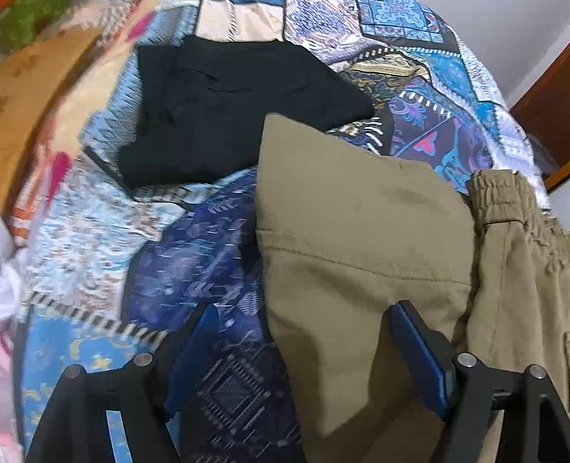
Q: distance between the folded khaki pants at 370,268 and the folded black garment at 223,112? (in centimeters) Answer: 23.6 centimeters or so.
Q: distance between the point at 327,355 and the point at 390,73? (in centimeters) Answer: 34.4 centimeters or so.
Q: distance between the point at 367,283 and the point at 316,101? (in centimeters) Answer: 24.0 centimeters or so.
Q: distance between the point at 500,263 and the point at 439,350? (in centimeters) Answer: 8.0 centimeters or so.
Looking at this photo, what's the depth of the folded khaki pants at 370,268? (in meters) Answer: It's 0.108 meters away.
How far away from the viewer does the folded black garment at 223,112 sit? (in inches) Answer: Around 10.5 inches.
